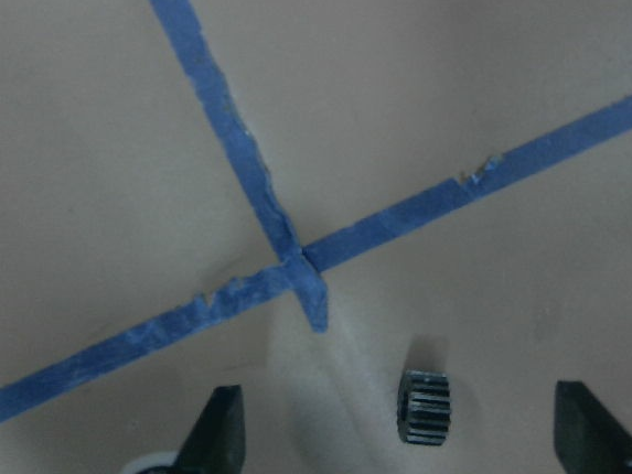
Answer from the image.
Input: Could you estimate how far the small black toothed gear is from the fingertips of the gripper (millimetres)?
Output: 9 millimeters.
